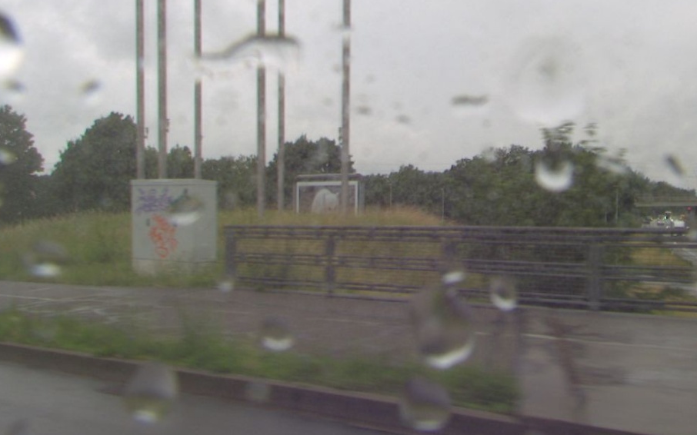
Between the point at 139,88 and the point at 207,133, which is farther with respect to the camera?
the point at 207,133

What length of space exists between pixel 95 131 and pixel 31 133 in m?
5.75

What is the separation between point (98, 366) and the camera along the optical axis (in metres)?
8.04

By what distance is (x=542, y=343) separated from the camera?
7.41 meters

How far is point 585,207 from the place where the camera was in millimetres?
13209

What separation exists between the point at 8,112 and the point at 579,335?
74925 mm

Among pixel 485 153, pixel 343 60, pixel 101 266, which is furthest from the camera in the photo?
pixel 343 60

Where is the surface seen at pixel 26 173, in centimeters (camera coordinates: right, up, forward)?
(-2945, 391, 7326)

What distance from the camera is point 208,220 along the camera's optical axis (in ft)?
53.9

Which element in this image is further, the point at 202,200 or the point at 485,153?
the point at 202,200

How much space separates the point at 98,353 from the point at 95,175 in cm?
7336

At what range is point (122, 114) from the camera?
82657mm

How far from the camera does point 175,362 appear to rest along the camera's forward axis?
759 cm

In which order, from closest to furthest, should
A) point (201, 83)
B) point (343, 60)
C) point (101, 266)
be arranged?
1. point (101, 266)
2. point (343, 60)
3. point (201, 83)

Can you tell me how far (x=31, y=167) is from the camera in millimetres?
74753

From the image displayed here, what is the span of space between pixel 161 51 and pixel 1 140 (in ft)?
169

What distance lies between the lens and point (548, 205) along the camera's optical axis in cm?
1254

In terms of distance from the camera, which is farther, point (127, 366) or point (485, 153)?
point (485, 153)

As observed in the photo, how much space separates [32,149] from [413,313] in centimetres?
7246

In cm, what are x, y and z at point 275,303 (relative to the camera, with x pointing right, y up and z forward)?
(-102, -117, 1094)

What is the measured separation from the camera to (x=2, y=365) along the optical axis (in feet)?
28.6

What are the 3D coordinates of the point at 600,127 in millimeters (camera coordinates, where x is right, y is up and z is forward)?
(4502, 1554, 13081)

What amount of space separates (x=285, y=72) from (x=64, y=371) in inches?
1053
